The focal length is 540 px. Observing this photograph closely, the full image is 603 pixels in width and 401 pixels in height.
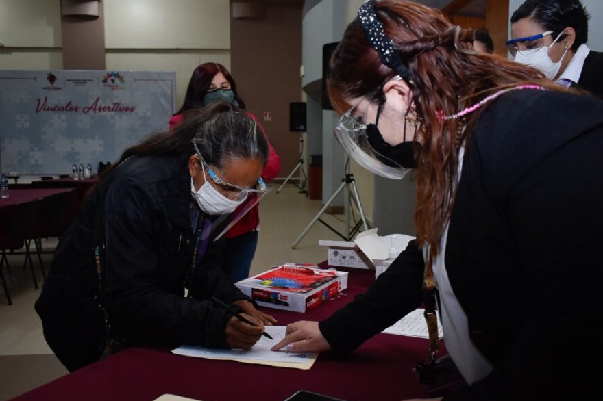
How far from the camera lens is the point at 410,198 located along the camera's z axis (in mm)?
4418

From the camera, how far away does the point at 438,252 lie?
757 mm

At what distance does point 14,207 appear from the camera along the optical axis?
149 inches

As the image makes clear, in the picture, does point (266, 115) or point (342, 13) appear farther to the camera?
point (266, 115)

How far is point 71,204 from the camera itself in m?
4.93

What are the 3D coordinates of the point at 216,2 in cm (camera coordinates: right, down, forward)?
(-179, -417, 1151)

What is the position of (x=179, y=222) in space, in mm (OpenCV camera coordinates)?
(-285, 51, 1275)

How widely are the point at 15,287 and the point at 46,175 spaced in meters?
5.98

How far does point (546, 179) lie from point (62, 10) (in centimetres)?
1196

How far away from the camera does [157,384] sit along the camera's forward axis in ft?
3.14

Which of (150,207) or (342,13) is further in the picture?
(342,13)

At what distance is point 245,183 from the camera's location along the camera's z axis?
4.46 feet

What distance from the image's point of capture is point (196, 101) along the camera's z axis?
257 cm

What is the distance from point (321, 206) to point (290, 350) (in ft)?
24.4

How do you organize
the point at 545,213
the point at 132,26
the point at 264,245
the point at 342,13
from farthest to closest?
the point at 132,26
the point at 342,13
the point at 264,245
the point at 545,213

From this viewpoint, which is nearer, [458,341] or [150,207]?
[458,341]

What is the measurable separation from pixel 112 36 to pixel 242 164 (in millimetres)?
11155

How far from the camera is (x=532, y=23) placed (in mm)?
1983

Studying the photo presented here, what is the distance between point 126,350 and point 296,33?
11.0 m

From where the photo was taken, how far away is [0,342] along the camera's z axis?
3.00 meters

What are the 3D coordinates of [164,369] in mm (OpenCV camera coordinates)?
(-261, 322, 1030)

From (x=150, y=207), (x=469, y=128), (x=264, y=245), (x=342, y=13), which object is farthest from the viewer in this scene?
(x=342, y=13)

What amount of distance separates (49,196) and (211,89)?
261 centimetres
